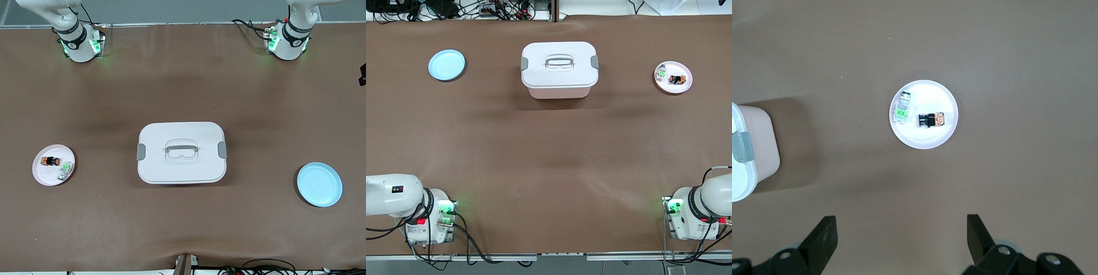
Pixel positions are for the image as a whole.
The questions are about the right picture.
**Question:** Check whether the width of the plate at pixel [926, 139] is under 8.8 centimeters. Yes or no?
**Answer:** No

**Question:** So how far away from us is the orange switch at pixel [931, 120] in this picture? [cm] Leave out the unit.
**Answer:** 59.2

